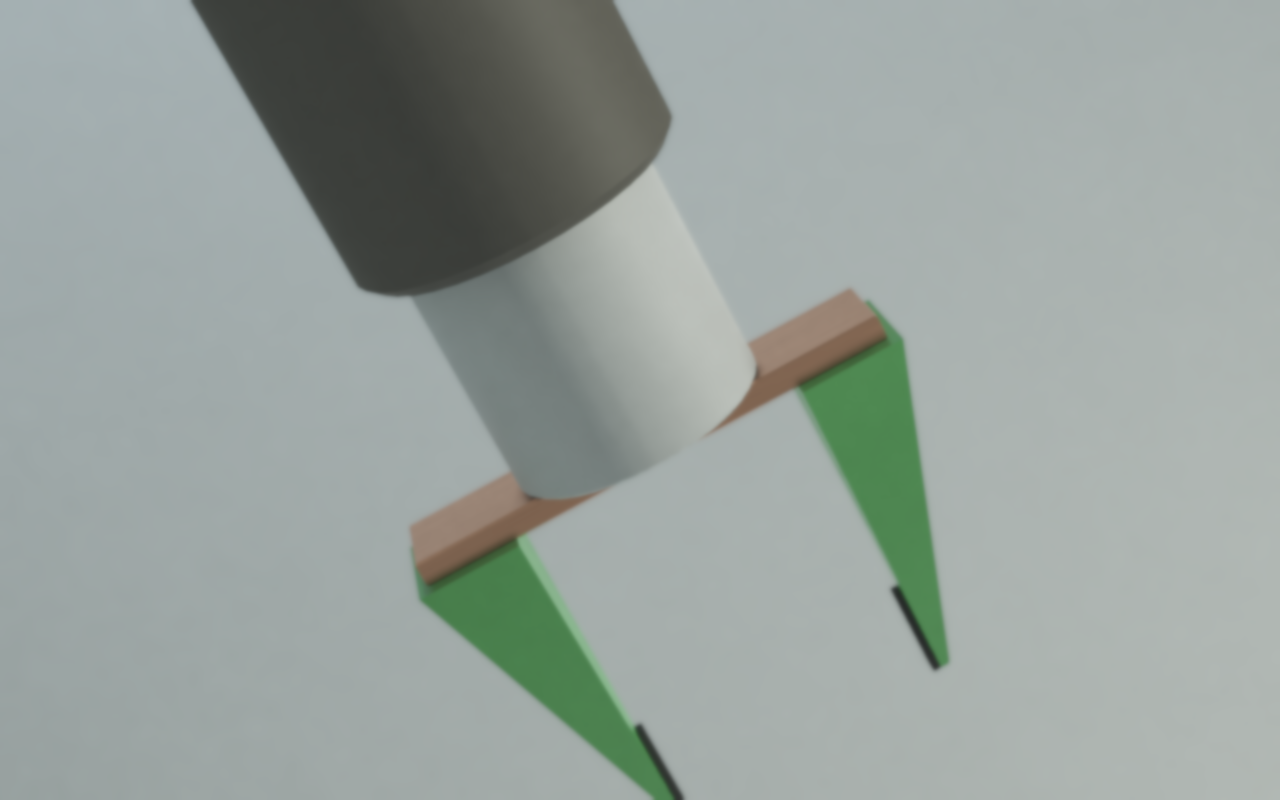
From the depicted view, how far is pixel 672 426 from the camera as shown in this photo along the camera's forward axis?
486 millimetres

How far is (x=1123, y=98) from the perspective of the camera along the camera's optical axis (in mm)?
1165

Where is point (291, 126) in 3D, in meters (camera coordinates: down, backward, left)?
(-0.052, -0.463, 0.067)

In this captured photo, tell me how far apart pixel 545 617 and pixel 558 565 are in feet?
1.554

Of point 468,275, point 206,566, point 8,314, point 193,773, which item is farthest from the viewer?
point 8,314

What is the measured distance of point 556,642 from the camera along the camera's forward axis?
51.5 cm

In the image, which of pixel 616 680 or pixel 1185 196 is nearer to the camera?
pixel 616 680

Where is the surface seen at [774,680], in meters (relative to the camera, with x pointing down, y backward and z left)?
(0.110, -0.950, -0.053)

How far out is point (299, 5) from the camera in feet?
1.457

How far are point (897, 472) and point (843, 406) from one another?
0.84 inches

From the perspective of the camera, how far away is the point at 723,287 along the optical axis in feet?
3.556

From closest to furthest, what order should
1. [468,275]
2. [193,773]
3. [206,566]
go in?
[468,275], [193,773], [206,566]

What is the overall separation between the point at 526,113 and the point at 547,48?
1.3cm

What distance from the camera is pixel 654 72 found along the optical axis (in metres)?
1.174

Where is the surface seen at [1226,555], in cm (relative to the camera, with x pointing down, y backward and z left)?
(6.4, -99.1, -24.1)

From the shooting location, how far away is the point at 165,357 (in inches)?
41.53

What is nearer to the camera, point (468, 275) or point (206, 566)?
point (468, 275)

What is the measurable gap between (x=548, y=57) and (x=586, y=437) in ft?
0.257

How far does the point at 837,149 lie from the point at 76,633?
16.60 inches

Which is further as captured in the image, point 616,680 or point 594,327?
point 616,680

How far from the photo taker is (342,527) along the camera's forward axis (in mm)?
996

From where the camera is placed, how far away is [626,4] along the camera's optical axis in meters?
1.206

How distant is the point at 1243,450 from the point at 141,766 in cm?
47.4
